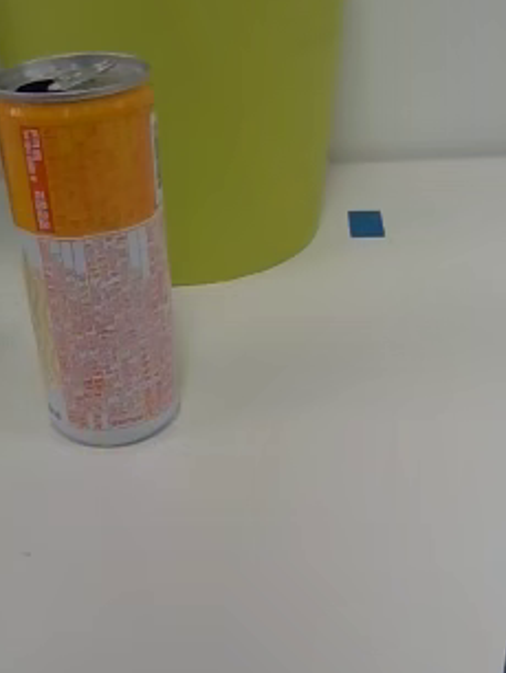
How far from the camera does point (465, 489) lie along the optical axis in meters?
0.30

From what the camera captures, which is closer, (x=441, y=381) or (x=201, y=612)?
(x=201, y=612)

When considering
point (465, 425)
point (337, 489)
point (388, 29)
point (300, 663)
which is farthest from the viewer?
point (388, 29)

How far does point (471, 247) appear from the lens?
0.47 metres

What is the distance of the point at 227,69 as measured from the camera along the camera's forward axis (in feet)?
1.28

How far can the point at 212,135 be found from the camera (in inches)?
15.99

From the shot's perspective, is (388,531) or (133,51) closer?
(388,531)

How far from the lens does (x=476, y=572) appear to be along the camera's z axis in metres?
0.27

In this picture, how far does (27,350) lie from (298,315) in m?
0.13

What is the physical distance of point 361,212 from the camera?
52.1 centimetres

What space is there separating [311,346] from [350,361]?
0.070 ft

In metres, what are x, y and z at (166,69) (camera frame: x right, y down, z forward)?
(-0.038, -0.115, 0.385)

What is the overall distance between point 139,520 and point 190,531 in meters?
0.02

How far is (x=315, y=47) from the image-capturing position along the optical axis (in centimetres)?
41.7

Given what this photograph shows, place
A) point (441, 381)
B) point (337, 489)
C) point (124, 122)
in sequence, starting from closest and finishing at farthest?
point (124, 122)
point (337, 489)
point (441, 381)

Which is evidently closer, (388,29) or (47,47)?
(47,47)

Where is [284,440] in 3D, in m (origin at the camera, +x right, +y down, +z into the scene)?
(0.012, 0.040, 0.329)

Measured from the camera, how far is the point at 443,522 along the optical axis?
288 mm

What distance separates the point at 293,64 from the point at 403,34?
0.18m

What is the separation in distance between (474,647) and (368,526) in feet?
0.18

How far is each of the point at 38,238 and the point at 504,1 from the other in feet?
1.28

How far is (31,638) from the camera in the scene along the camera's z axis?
0.804ft

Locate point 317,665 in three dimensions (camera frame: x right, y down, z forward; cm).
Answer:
(1.8, 9.3, 23.7)
